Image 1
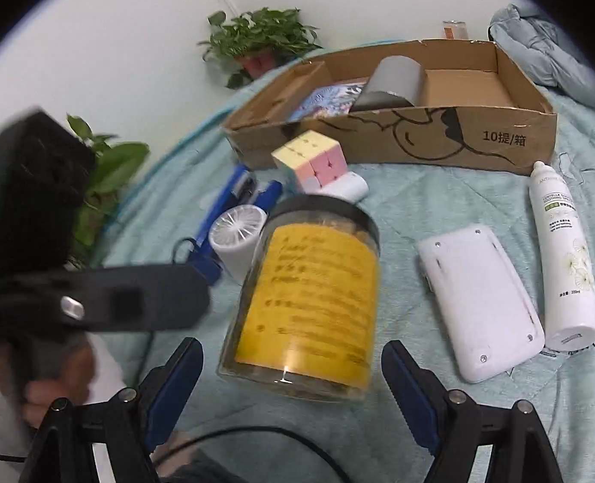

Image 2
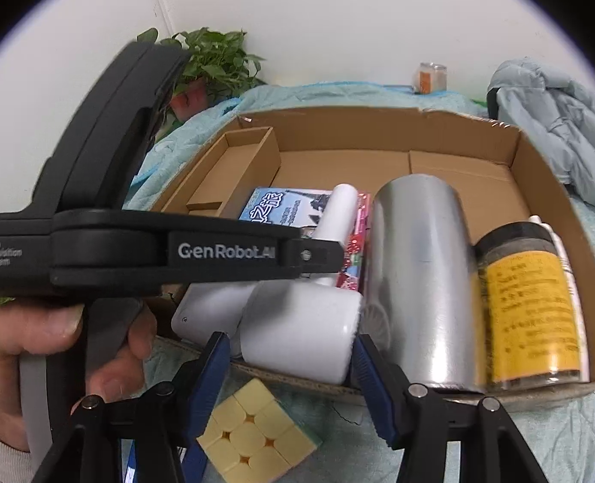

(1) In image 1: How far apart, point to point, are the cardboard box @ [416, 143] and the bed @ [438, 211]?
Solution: 7.8 centimetres
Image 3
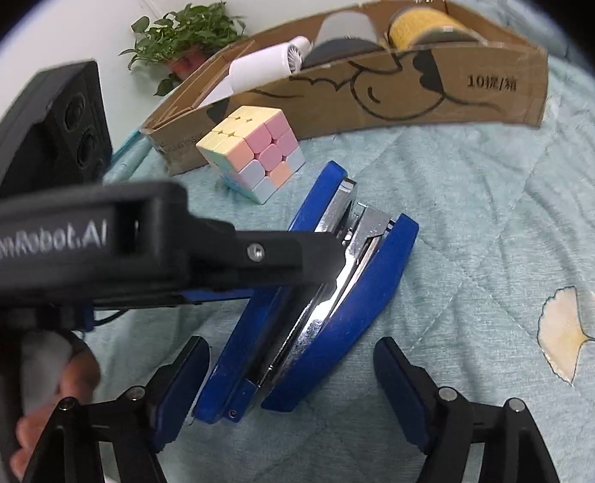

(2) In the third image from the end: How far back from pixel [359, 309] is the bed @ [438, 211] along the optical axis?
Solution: 9.5 centimetres
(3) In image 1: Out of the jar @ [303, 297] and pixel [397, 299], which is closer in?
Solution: the jar @ [303, 297]
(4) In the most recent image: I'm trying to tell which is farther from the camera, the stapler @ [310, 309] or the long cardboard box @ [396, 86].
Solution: the long cardboard box
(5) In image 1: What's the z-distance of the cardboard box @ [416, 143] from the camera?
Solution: 23.8 centimetres
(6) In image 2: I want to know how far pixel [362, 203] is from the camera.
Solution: 25.3 centimetres
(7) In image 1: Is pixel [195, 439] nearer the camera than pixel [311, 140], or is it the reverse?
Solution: pixel [195, 439]
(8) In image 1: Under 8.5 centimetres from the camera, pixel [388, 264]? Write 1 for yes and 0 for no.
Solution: 0
